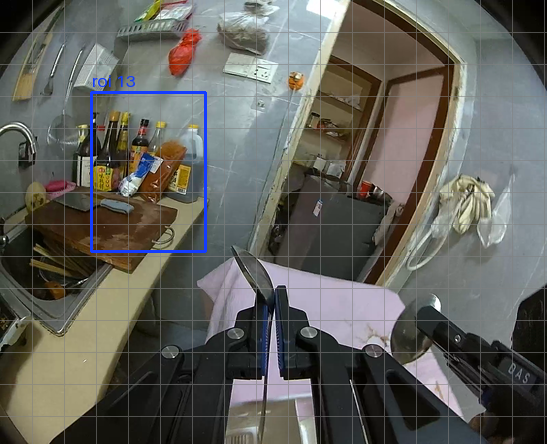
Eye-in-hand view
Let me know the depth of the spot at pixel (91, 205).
0.37 meters.
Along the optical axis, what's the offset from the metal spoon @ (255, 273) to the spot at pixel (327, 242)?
1.14 meters.
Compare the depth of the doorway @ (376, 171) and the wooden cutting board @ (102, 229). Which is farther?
The doorway.
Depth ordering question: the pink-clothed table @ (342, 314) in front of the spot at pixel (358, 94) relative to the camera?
Yep.
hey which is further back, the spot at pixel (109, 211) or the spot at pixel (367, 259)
The spot at pixel (367, 259).
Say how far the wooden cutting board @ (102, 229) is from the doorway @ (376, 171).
1.82 meters.
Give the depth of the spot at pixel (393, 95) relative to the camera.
1.33 meters.
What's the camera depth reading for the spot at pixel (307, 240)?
1.33 meters.
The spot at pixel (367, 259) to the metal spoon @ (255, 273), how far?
1.43 meters.
